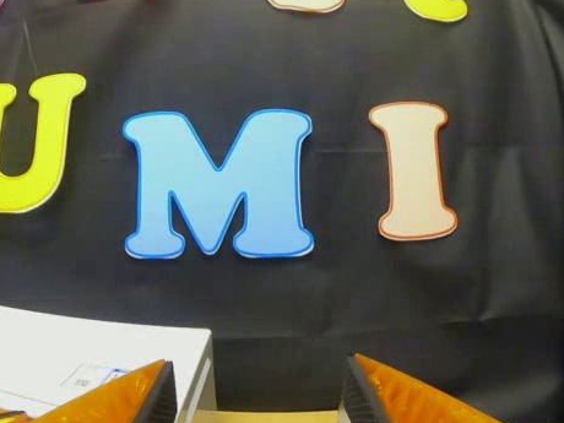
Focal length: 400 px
The spot at pixel column 407, row 167 is how far from the camera?

That's 71.8 cm.

What's the camera's distance to the spot at pixel column 54, row 74?

I'd say 62.8 cm.

distance camera the spot at pixel column 276, row 112

Somewhere near 69.4 cm.

Straight-line distance, the spot at pixel column 109, row 142 to the spot at pixel column 276, row 112?

That's roughly 31.4 cm.

the depth at the spot at pixel column 115, row 120?

It's about 65.3 cm away.

Say the depth of the spot at pixel column 289, row 157.

Looks like 70.0 cm.

How far would I have to move to get from the spot at pixel column 492, row 262 to the spot at pixel column 115, row 120 in a straight line?

My estimate is 79.8 cm.

